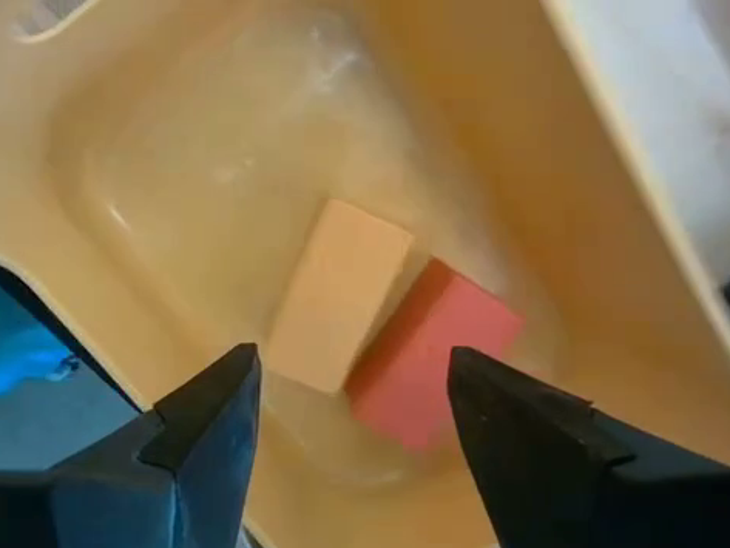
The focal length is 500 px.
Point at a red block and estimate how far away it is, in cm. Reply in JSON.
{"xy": [434, 355], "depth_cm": 16.5}
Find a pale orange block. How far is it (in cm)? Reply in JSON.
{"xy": [337, 294], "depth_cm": 16.8}
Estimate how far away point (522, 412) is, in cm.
7.7
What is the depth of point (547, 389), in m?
0.083
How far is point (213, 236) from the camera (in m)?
0.181
